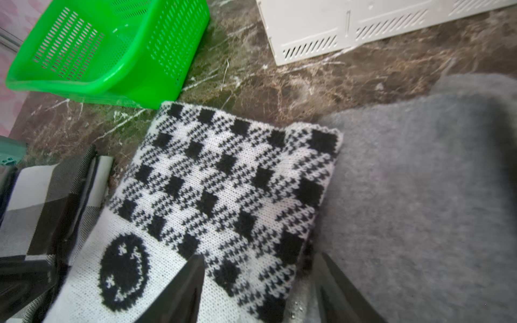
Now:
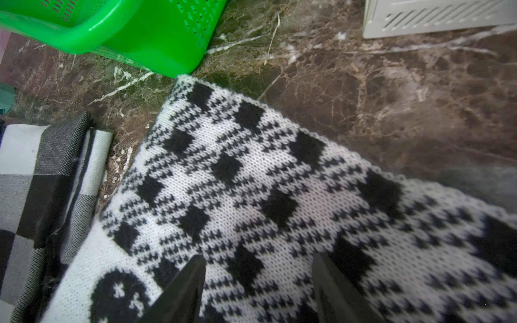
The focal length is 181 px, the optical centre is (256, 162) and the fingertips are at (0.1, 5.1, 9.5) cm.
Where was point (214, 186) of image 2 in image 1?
[186, 162]
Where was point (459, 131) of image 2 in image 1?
[333, 106]
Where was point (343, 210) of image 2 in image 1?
[260, 153]
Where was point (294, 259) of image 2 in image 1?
[235, 188]
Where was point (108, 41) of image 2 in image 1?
[113, 87]
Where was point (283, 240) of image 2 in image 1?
[228, 180]
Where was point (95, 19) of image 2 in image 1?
[108, 73]
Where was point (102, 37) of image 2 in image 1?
[110, 85]
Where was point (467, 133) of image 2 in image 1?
[336, 106]
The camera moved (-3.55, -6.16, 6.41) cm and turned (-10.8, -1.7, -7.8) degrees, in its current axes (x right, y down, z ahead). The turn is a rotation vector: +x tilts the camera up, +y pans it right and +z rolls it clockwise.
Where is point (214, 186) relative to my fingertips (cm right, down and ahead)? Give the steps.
In image 1: (186, 162)
Lens distortion: small
Corrected for the turn = (186, 162) rotated by (10.8, 1.7, 7.8) degrees = (194, 118)
Shift in y = 118 - 186 = -68 px
Pixels from centre = 118 - 162 = -44 px
Depth = (focal length × move down - pixels from centre × move ahead) / shift = (181 × (-6.16) - (-44) × 6.41) / (-68) = (-1114.96 - (-282.04)) / (-68) = -832.92 / (-68) = 12.2 cm
Right of the camera = (x - centre x) × depth / focal length = (214 - 256) × 12.2 / 181 = -2.8 cm
Down from the camera = (y - centre y) × depth / focal length = (186 - 162) × 12.2 / 181 = 1.6 cm
From the fingertips = (right, down, depth) - fingertips = (-2.8, 1.6, 12.2) - (0.1, 5.1, 9.5) = (-2.9, -3.5, 2.7) cm
Between the fingers? no
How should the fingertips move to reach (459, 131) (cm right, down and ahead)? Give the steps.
In image 1: (333, 106)
Lens distortion: small
Corrected for the turn = (333, 106) rotated by (10.8, 1.7, 7.8) degrees = (356, 78)
Shift in x = 356 - 459 = -103 px
Pixels from centre = 356 - 256 = 100 px
Depth = (focal length × move right - pixels from centre × move ahead) / shift = (181 × (-3.55) - 100 × 6.41) / (-103) = (-642.55 - 641) / (-103) = -1283.55 / (-103) = 12.5 cm
Right of the camera ≈ 14.1 cm
Down from the camera ≈ -2.0 cm
From the fingertips = (right, down, depth) - fingertips = (14.1, -2.0, 12.5) - (0.1, 5.1, 9.5) = (14.0, -7.1, 3.0) cm
Between the fingers? no
